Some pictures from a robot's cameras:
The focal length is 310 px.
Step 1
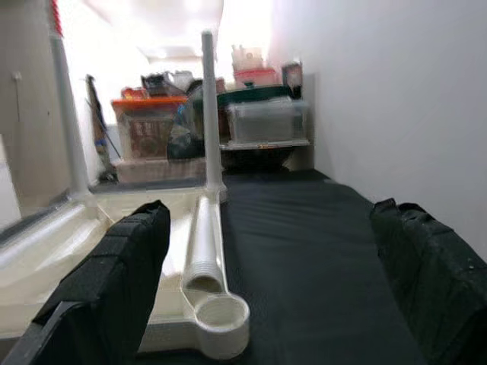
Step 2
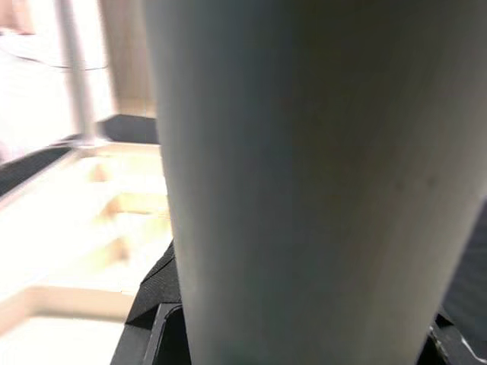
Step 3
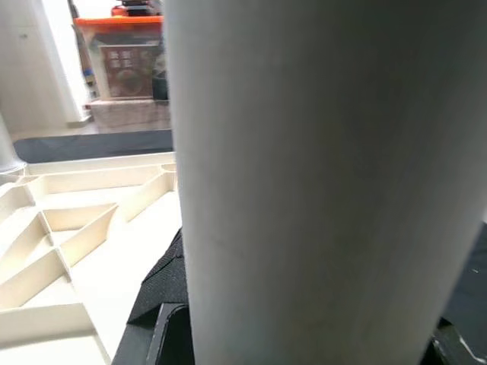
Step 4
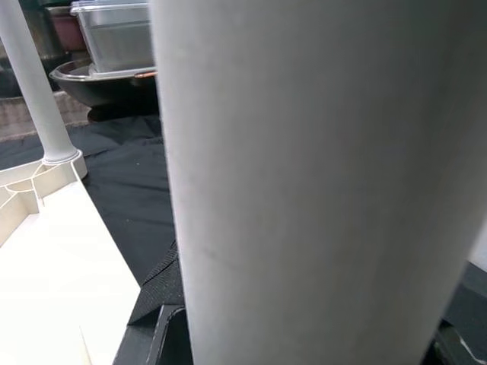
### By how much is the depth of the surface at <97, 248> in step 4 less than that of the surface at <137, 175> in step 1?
1000 mm.

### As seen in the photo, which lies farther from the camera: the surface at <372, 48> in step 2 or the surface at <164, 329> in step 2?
The surface at <164, 329> in step 2.

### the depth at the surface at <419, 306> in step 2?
56 mm.

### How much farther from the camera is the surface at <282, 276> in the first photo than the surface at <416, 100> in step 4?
356 mm.

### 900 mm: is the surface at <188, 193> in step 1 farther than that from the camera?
No.

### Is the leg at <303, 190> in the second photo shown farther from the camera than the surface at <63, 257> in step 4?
No.

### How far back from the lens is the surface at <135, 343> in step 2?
59 mm.

